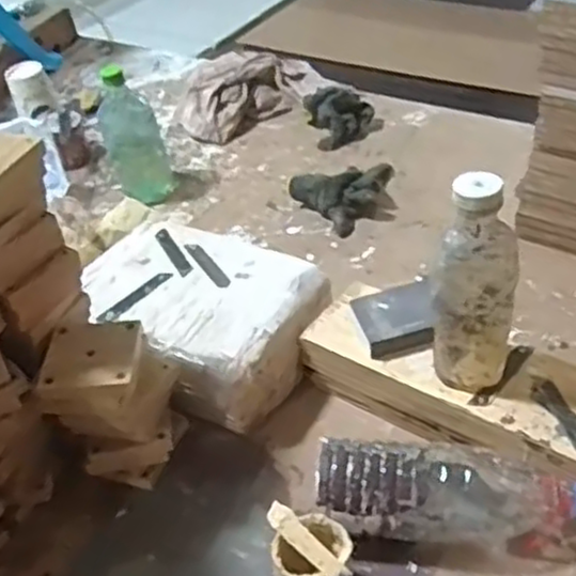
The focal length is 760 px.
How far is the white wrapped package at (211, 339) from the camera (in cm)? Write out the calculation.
Edge pixels: (83, 273), (301, 357)
Actual span ≈ 26.9 cm
Span in pixels = √((301 − 83)² + (357 − 273)²) = 234 px
Depth = focal length × actual span / span in pixels = 760 × 26.9 / 234 = 87.4 cm
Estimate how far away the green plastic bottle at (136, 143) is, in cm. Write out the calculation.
Edge pixels: (109, 63), (153, 206)
Actual span ≈ 21.6 cm
Span in pixels = √((153 − 109)² + (206 − 63)²) = 150 px
Depth = focal length × actual span / span in pixels = 760 × 21.6 / 150 = 109.4 cm
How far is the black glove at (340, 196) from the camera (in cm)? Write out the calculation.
Edge pixels: (287, 188), (394, 174)
Actual span ≈ 15.2 cm
Span in pixels = √((394 − 287)² + (188 − 174)²) = 108 px
Depth = focal length × actual span / span in pixels = 760 × 15.2 / 108 = 107.0 cm
